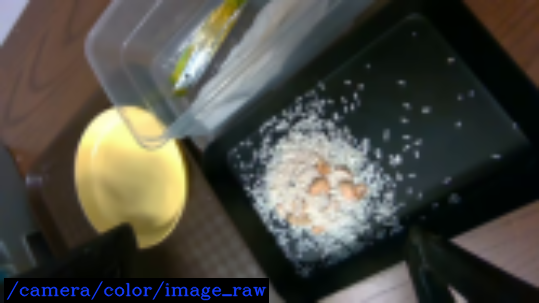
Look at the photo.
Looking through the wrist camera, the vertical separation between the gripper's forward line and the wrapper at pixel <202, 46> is 0.052 m up.
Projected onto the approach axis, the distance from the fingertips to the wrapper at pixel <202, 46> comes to 0.231 m.
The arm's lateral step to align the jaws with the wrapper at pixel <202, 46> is 0.069 m to the left.
